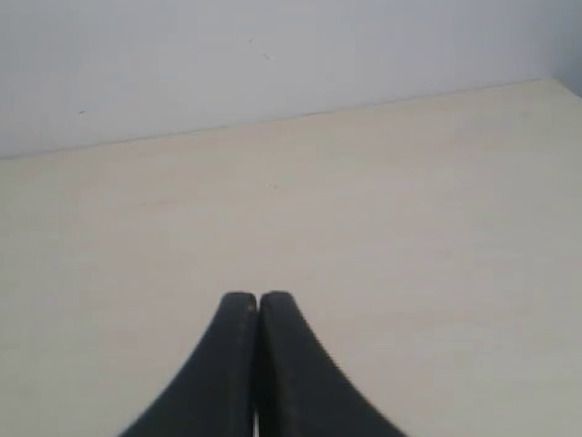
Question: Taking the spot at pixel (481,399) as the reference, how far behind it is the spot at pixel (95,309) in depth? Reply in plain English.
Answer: By about 0.083 m.

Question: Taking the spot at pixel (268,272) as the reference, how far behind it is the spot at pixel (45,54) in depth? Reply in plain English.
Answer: By about 0.127 m.

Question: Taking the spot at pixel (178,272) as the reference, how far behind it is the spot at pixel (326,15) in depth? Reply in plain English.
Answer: By about 0.141 m.

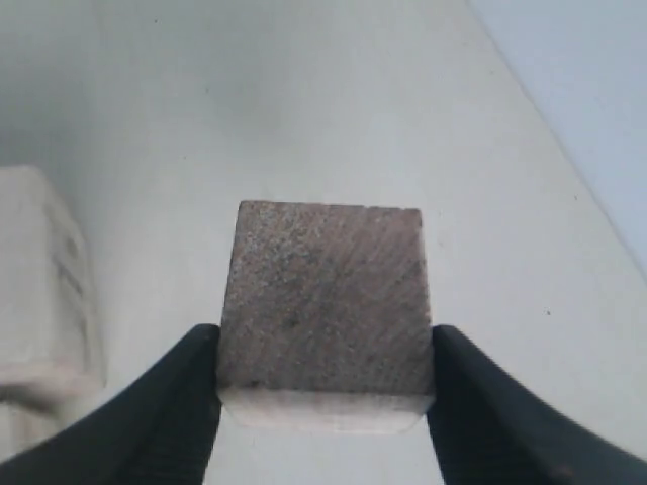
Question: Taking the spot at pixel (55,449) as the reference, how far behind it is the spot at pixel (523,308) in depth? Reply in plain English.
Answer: By about 0.221 m.

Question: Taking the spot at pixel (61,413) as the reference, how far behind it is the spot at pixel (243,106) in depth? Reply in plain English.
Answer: By about 0.094 m.

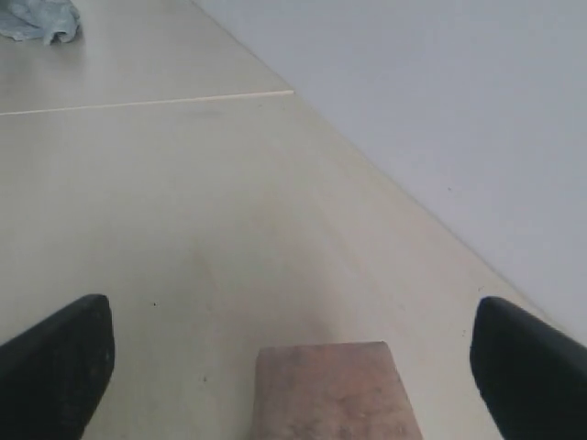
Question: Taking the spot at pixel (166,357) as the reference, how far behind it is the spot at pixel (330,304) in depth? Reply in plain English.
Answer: By about 0.043 m.

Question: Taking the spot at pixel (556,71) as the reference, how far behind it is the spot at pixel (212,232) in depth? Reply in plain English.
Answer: By about 0.089 m.

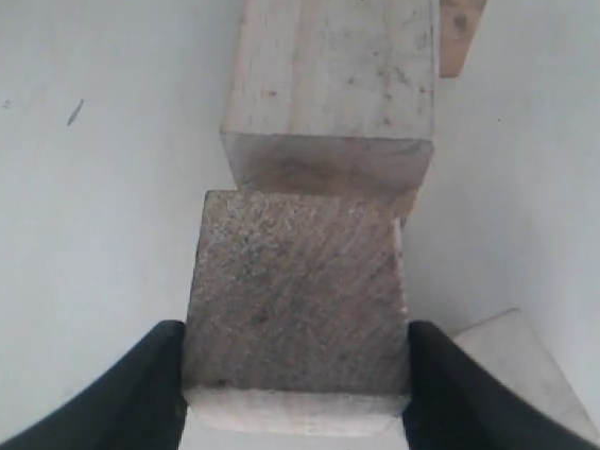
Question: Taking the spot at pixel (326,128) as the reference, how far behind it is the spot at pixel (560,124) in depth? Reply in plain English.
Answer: By about 0.069 m.

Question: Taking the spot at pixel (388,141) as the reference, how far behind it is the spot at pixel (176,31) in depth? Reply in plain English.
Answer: By about 0.102 m.

